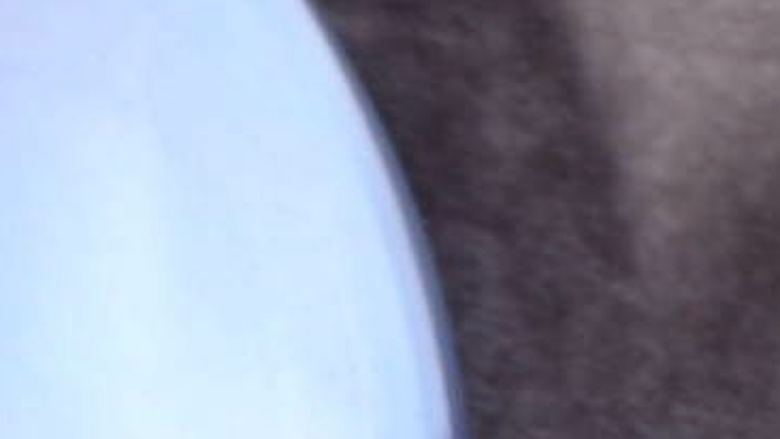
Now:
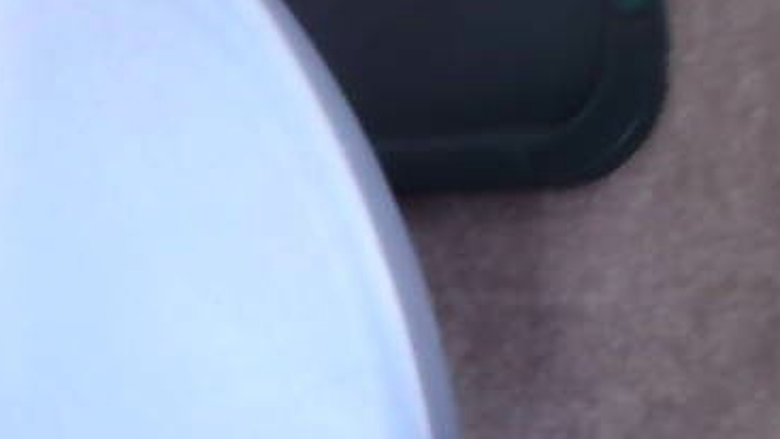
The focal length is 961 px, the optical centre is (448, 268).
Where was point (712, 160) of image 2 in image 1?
out of view
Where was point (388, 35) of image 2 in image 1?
out of view
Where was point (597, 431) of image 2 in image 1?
out of view
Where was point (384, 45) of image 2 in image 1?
out of view
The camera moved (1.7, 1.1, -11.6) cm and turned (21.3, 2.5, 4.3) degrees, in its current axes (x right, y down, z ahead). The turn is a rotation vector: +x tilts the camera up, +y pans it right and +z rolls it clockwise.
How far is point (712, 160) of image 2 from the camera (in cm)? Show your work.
Match in image 1: out of view, so can't triangulate
Depth by eye ≈ 20.6 cm
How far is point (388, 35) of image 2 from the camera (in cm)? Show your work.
Match in image 1: out of view, so can't triangulate
Depth by eye ≈ 24.3 cm
